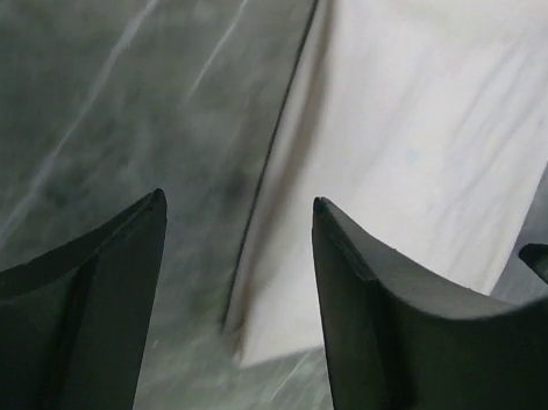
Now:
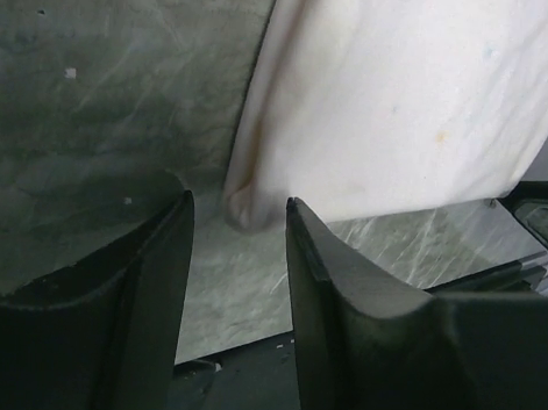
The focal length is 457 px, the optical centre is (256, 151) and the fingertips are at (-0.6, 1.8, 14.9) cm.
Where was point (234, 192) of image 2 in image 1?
[230, 333]
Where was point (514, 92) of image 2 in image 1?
[464, 228]
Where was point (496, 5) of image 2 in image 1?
[431, 174]
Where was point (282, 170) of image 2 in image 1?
[264, 320]
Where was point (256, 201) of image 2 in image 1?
[246, 341]
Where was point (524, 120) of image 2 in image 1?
[481, 244]
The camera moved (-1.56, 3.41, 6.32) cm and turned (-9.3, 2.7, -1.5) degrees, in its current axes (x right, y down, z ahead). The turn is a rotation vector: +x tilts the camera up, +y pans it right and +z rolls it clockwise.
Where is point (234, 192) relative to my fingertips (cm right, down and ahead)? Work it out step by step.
In image 1: (230, 333)
Lens distortion: small
Corrected for the turn = (230, 333) rotated by (9.3, -2.7, 1.5) degrees = (206, 251)
Parallax in y = 251 - 192 = 59 px
Pixels from centre = 251 - 151 = 100 px
Depth = (focal length × move down - pixels from centre × move ahead) / parallax = (457 × 3.41 - 100 × 6.32) / 59 = (1558.37 - 632) / 59 = 926.37 / 59 = 15.7 cm
Right of the camera = (x - centre x) × depth / focal length = (234 - 256) × 15.7 / 457 = -0.8 cm
Down from the camera = (y - centre y) × depth / focal length = (192 - 151) × 15.7 / 457 = 1.4 cm
From the fingertips = (right, down, depth) - fingertips = (-0.8, 1.4, 15.7) - (-0.6, 1.8, 14.9) = (-0.2, -0.4, 0.8) cm
Between the fingers? maybe
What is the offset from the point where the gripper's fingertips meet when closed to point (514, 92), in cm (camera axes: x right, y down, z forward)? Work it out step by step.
In image 1: (464, 228)
Lens distortion: small
Corrected for the turn = (464, 228) rotated by (9.3, -2.7, 1.5) degrees = (435, 157)
Parallax in x = 435 - 514 = -79 px
Pixels from centre = 435 - 256 = 179 px
Depth = (focal length × move right - pixels from centre × move ahead) / parallax = (457 × (-1.56) - 179 × 6.32) / (-79) = (-712.92 - 1131.28) / (-79) = -1844.2 / (-79) = 23.3 cm
Right of the camera ≈ 13.3 cm
Down from the camera ≈ -3.1 cm
From the fingertips = (right, down, depth) - fingertips = (13.3, -3.1, 23.3) - (-0.6, 1.8, 14.9) = (13.9, -4.9, 8.4) cm
Between the fingers? no
